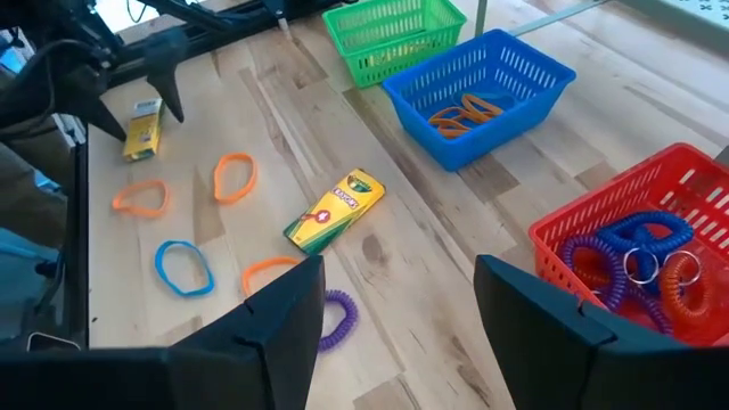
Question: If you stood in front of the camera looking at it, would the red basket at (677, 182) be on your right?
Answer: no

Question: If I push the blue basket at (494, 67) from its right side, will it move toward the centre or away from the centre of the photo?
Answer: toward the centre

Question: If this photo were rotated a quarter turn anticlockwise, which part would the red basket at (677, 182) end up in, top or bottom?
Answer: top

Question: A vertical line starts at the photo's centre and slides sideways. To cross the blue basket at (494, 67) before reaching a side edge, which way should it slide, left or right?
Answer: right

